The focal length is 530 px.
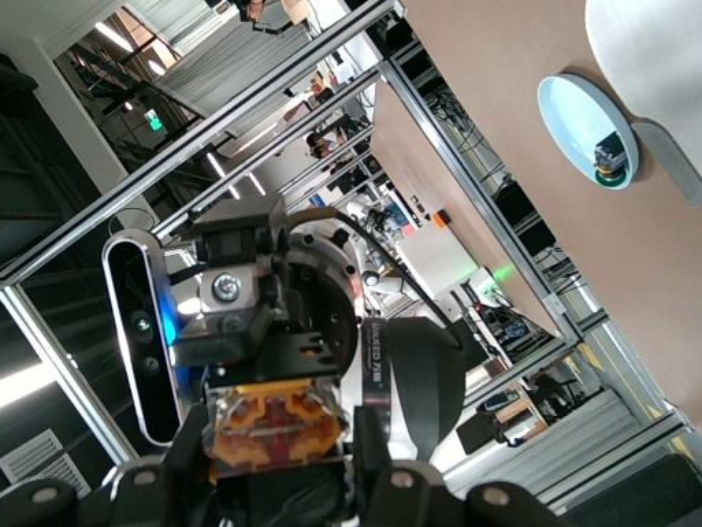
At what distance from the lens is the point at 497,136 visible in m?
1.124

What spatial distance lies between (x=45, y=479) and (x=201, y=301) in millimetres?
72

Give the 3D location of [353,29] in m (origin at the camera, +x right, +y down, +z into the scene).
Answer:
(0.006, -0.541, 1.201)

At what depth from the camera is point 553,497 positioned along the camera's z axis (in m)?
1.291

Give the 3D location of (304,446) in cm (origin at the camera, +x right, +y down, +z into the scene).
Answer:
(-1.3, 5.1, 14.7)

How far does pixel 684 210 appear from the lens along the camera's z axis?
653 mm

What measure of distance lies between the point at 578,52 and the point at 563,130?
139 millimetres

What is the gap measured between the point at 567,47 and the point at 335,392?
0.644 m

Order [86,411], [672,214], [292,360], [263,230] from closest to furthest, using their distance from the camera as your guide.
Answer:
[292,360], [263,230], [672,214], [86,411]

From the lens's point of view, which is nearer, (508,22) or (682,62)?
(682,62)

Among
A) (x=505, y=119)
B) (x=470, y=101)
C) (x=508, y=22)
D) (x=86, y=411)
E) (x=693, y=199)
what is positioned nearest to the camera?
(x=693, y=199)

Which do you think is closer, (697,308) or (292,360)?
(292,360)

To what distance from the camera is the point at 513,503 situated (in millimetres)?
110

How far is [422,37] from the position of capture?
1.157 metres

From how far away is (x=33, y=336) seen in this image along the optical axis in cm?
123.7

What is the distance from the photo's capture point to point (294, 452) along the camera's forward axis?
0.481 feet

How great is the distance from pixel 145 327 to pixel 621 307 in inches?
41.67

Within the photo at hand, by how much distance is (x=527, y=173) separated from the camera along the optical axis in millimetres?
1096

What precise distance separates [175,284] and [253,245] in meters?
0.095

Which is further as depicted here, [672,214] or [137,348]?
[672,214]

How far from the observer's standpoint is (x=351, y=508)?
152 millimetres

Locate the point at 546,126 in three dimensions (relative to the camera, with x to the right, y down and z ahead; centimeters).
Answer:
(31.7, -22.3, 86.7)
